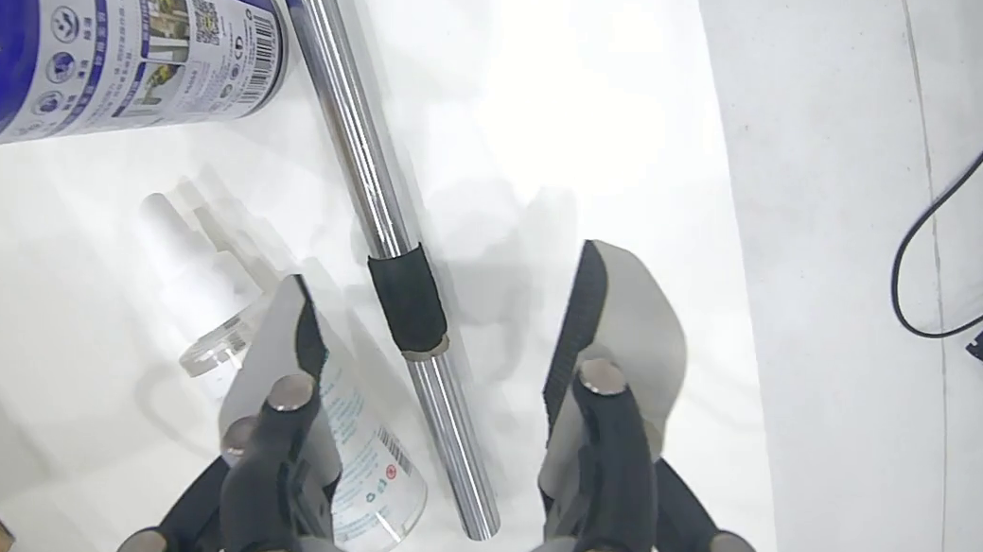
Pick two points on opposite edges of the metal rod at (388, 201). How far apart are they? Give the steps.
True size ≈ 1.7 cm
Endpoints: (356, 211), (409, 195)
Apparent size = √((409 - 356)² + (211 - 195)²) = 55 px
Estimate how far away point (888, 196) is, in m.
0.63
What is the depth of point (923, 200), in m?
0.62
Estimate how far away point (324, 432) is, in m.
0.08
